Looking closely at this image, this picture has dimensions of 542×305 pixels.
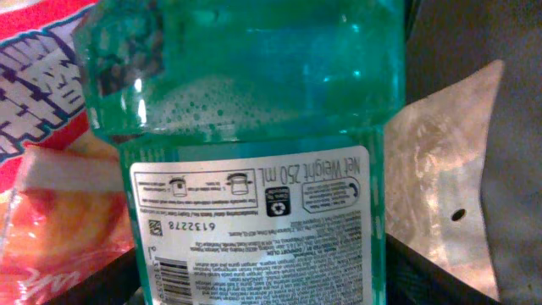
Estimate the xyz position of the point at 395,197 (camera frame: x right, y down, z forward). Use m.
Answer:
(0.064, 0.023, 0.141)

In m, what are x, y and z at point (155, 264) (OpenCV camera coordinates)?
(-0.028, 0.026, 0.065)

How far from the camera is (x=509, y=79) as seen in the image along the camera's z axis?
11.5cm

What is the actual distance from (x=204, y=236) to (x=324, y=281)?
0.098 ft

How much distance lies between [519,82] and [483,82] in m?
0.014

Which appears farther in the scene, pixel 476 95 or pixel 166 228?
pixel 476 95

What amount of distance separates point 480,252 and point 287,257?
0.458 feet

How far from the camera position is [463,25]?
0.362 ft

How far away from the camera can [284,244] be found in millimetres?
60

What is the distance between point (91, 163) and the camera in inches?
3.71

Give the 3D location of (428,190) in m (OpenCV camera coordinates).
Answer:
(0.079, 0.019, 0.138)

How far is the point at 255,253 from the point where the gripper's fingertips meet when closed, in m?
0.037

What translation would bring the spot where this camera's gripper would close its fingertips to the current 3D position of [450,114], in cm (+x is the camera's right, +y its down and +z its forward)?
(8.3, -5.1, 2.9)

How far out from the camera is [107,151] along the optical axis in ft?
0.317

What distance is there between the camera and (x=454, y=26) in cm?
11.1

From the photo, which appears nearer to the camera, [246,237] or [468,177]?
[246,237]

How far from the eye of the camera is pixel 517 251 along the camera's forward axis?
0.145 meters

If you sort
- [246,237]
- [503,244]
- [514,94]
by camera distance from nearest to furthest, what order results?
1. [246,237]
2. [514,94]
3. [503,244]

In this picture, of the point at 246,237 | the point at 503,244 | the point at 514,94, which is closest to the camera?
the point at 246,237

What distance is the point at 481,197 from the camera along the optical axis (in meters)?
0.136

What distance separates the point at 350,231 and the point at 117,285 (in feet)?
0.192

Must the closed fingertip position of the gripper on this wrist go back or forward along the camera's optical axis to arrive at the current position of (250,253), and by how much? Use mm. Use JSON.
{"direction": "back", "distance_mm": 35}

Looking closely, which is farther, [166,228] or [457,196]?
[457,196]

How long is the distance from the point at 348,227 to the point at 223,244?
0.094 feet

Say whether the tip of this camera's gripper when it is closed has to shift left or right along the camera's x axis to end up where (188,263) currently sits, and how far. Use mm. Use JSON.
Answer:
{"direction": "left", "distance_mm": 18}

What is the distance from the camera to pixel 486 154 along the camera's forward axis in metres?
0.129
